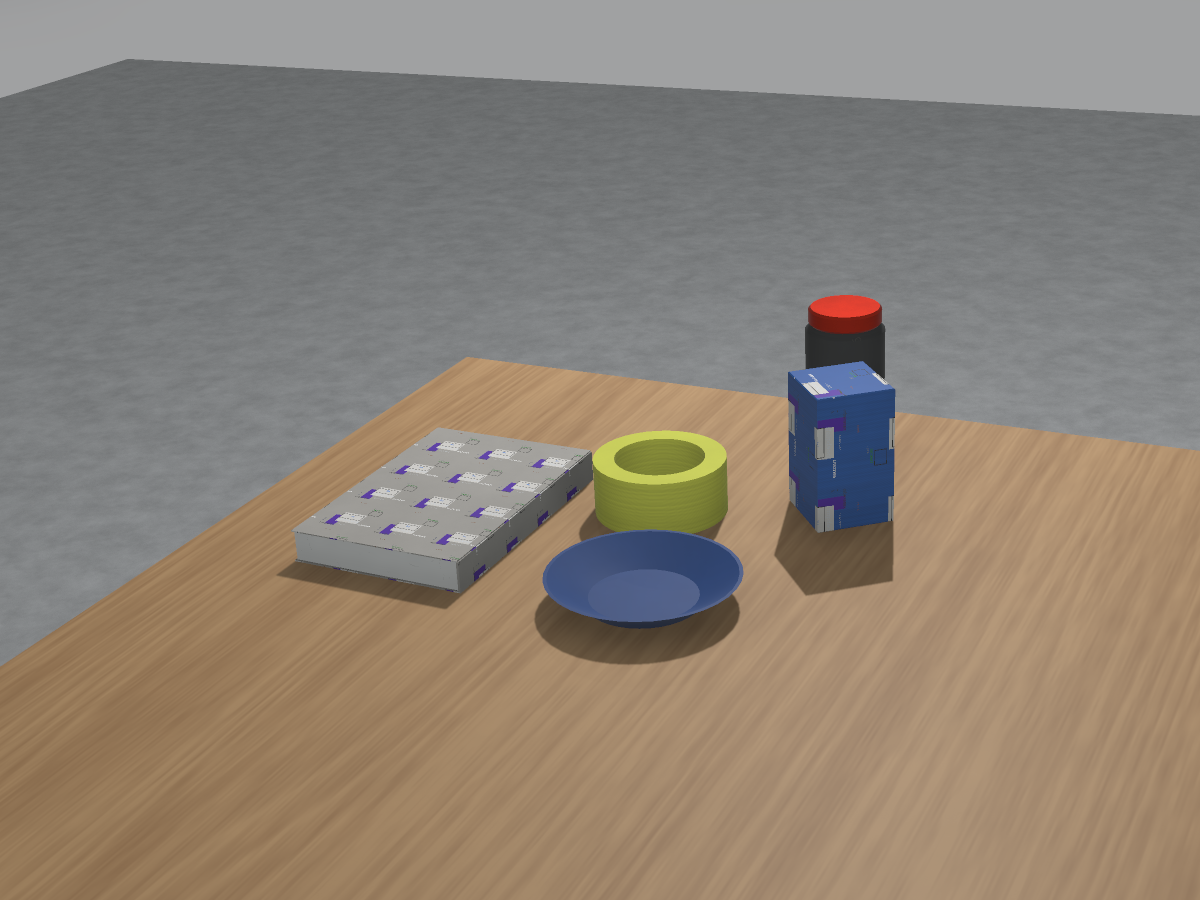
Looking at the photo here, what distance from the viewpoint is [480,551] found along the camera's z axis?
1.437 meters

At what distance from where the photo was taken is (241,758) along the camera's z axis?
3.990ft

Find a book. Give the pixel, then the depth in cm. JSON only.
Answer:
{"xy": [444, 509], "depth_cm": 149.6}

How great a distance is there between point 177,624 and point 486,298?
3.025 m

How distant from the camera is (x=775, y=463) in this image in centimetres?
161.5

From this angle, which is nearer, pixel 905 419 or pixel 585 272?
pixel 905 419

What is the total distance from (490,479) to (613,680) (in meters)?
0.313

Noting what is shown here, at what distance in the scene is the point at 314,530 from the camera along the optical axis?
4.828 feet

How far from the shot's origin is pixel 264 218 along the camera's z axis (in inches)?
202.15

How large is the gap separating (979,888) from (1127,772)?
159 millimetres

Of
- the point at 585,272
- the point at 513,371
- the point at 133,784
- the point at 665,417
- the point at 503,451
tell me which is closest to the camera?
the point at 133,784

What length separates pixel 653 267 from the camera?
4535 millimetres

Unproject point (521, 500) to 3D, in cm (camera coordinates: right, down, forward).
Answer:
(-6.5, 4.2, 150.4)

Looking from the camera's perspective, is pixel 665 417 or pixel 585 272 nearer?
pixel 665 417

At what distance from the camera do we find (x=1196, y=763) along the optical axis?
1153 millimetres

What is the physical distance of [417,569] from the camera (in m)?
1.431

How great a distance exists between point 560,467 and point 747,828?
20.17 inches

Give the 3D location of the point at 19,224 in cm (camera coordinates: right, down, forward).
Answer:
(-165.3, -64.2, 520.9)
